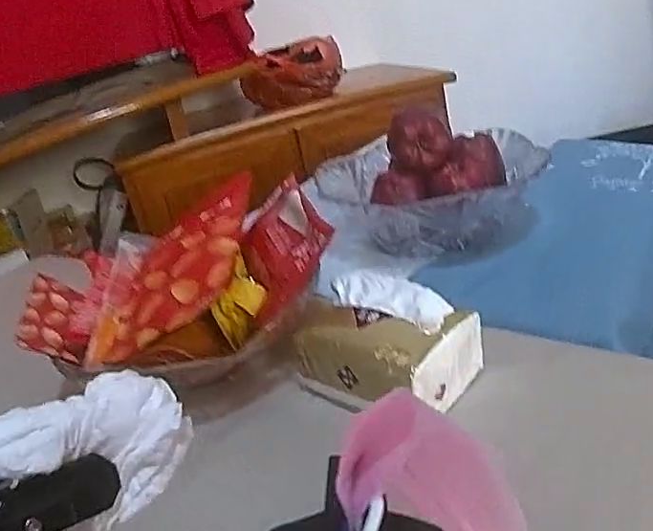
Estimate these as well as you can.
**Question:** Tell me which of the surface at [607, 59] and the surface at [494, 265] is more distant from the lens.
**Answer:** The surface at [607, 59], it's more distant.

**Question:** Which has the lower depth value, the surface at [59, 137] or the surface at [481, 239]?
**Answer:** The surface at [481, 239] sits closer.

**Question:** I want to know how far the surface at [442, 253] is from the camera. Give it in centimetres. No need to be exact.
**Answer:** I'd estimate 61 cm.

